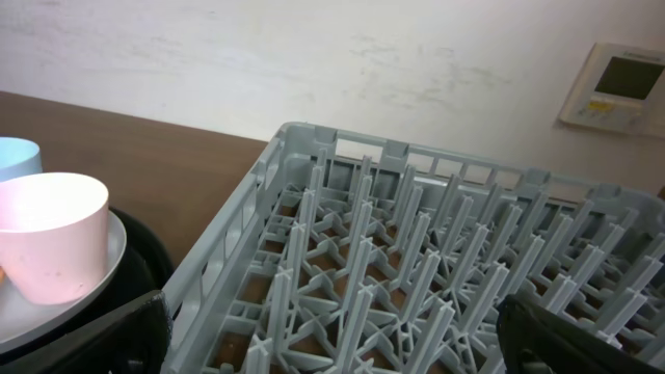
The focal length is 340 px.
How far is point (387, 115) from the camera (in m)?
0.587
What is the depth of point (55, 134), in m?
0.524
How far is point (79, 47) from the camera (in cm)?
58.4
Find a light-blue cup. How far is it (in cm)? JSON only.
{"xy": [19, 150], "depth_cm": 29.4}
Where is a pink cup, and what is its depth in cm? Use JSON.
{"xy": [54, 203], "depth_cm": 27.7}
